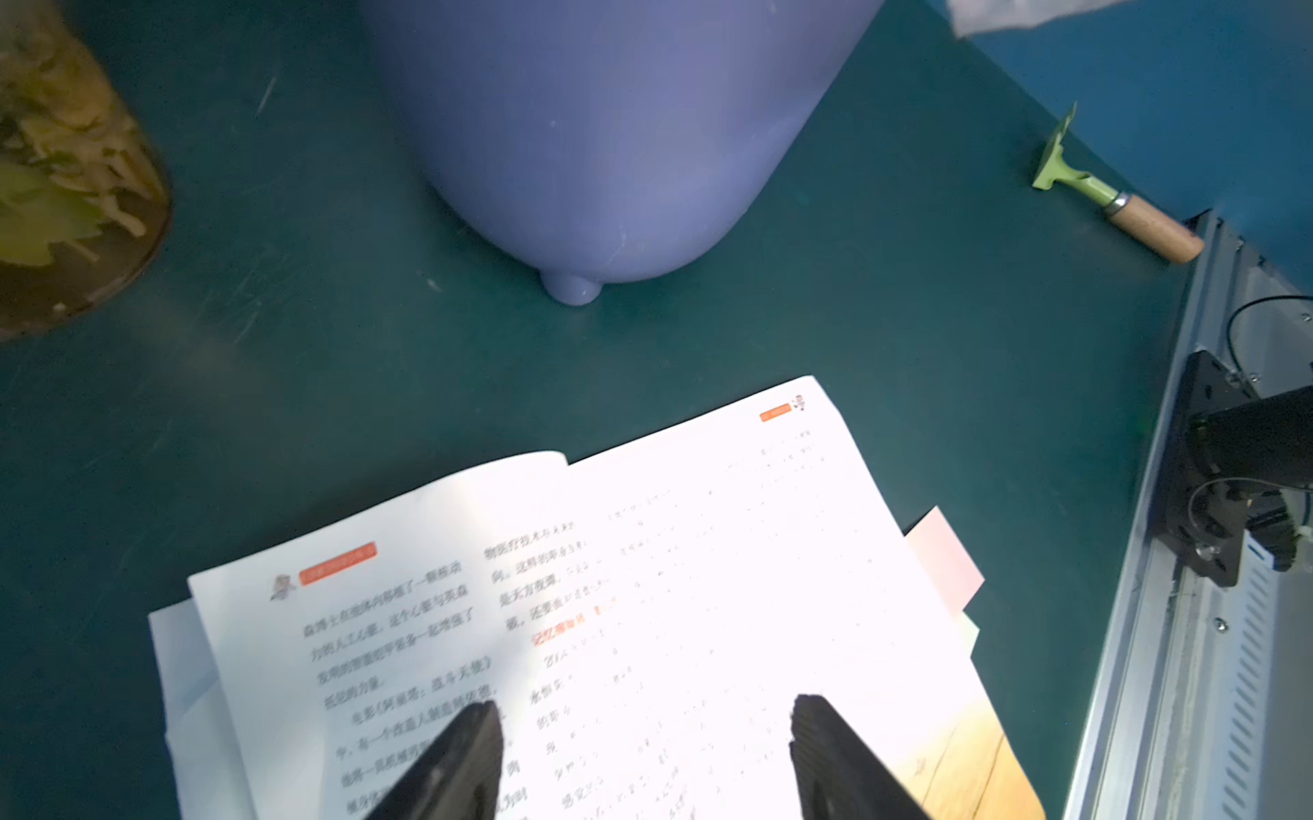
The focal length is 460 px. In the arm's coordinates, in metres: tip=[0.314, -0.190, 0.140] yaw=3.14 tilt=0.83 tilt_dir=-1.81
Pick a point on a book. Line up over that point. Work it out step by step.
Book: pixel (636, 593)
Where the gripper would land: (591, 640)
Gap right in the picture ≈ 0.023 m
Gap up in the picture ≈ 0.016 m
Picture right, in the arm's axes = (cos(yaw), sin(yaw)) = (cos(3.14), sin(3.14)) = (-1.000, 0.002)
Picture up, in the arm's axes = (-sin(yaw), cos(yaw)) = (-0.002, -1.000)
Move = gap right * picture right + gap up * picture up = 0.023 * (-1.000, 0.002) + 0.016 * (-0.002, -1.000) = (-0.023, -0.016) m
Goal = tip + move = (0.314, -0.190) + (-0.023, -0.016) = (0.291, -0.206) m
Distance to move = sqrt((-0.023)^2 + (-0.016)^2) = 0.028 m
Already lined up (within 0.02 m)? 0.028 >= 0.02, so no
